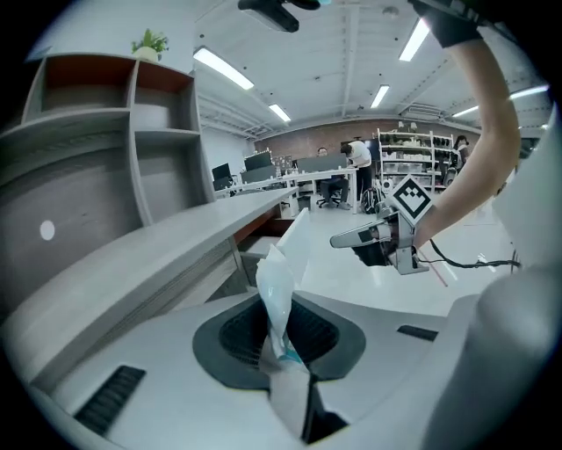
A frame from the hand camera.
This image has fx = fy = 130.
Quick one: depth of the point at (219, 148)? 3.56 m
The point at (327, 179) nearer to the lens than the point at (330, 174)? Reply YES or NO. NO
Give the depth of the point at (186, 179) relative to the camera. 0.48 m
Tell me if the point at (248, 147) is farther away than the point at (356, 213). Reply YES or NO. YES
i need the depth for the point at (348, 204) 2.50 m
